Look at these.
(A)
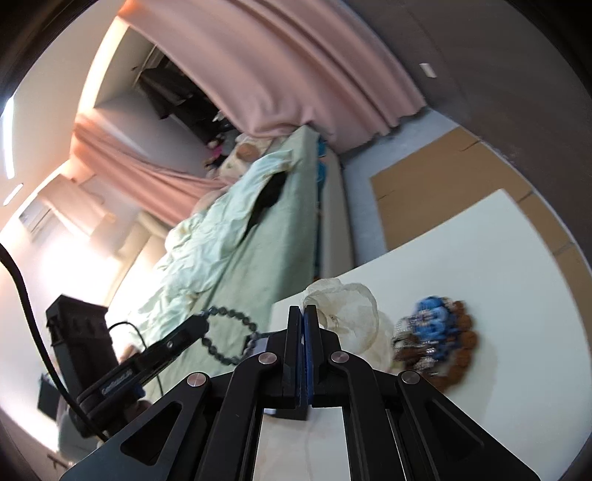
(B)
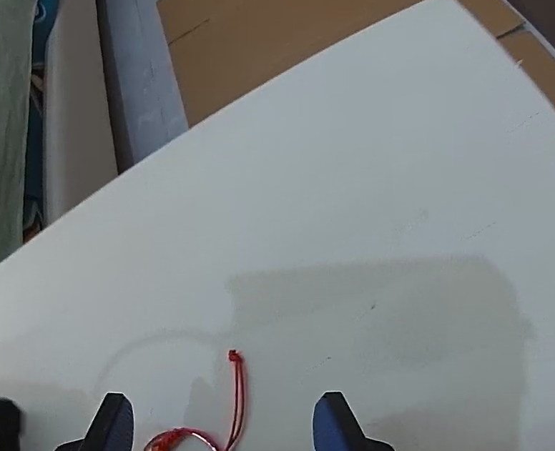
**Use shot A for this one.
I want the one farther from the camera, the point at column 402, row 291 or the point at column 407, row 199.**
The point at column 407, row 199

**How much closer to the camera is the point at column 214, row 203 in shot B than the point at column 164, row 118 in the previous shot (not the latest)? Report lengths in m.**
1.396 m

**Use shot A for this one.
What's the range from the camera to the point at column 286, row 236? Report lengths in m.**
0.620 m

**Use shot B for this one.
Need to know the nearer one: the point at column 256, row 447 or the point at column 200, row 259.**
The point at column 256, row 447

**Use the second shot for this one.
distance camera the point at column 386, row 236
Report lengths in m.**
0.164 m

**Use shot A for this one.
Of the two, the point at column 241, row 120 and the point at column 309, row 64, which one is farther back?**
The point at column 241, row 120

